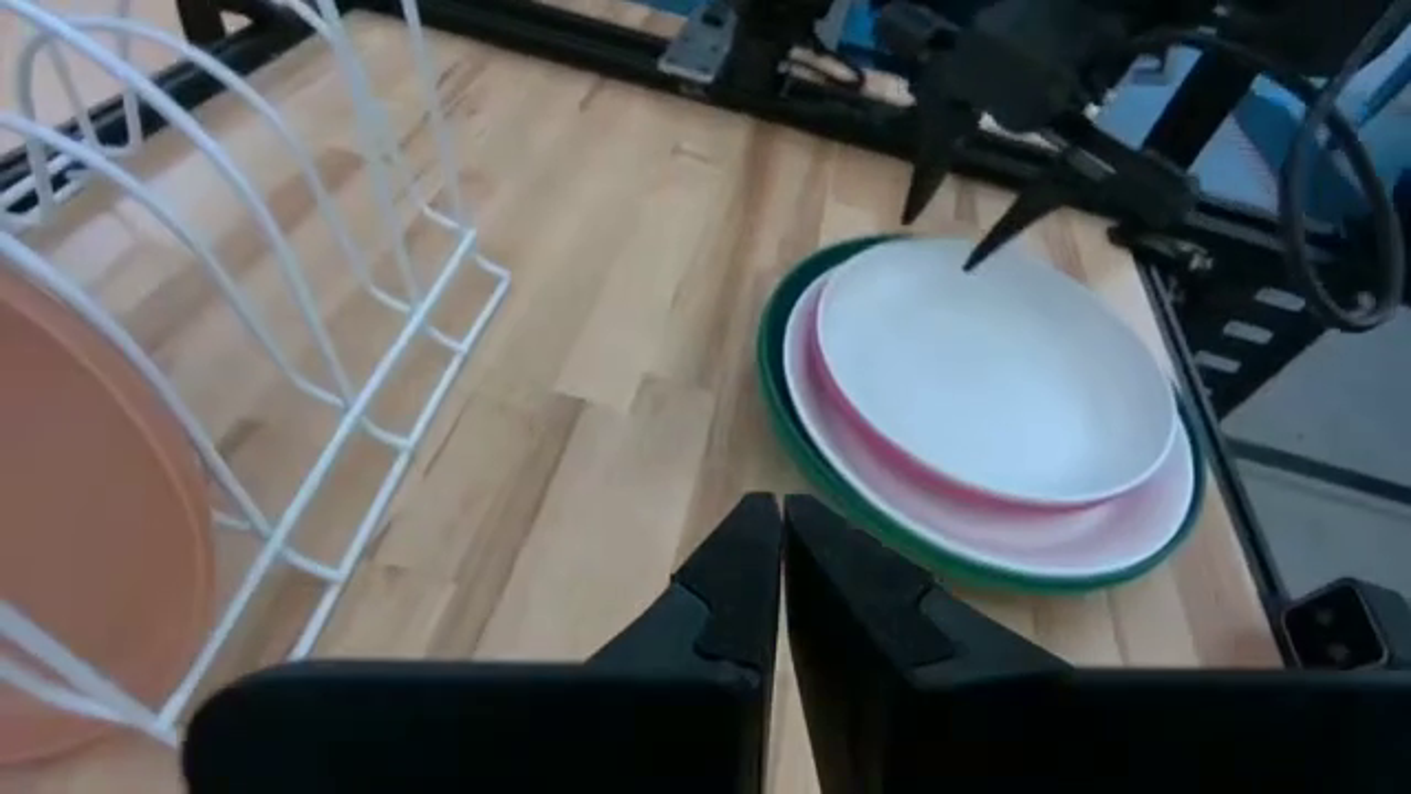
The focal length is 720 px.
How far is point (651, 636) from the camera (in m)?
0.06
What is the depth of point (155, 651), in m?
0.24
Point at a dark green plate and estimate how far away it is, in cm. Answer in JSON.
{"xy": [792, 433], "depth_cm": 34.9}
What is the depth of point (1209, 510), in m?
0.42
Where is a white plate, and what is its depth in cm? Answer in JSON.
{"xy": [993, 376], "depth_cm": 41.7}
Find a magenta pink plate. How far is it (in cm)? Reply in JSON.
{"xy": [971, 523], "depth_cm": 32.6}
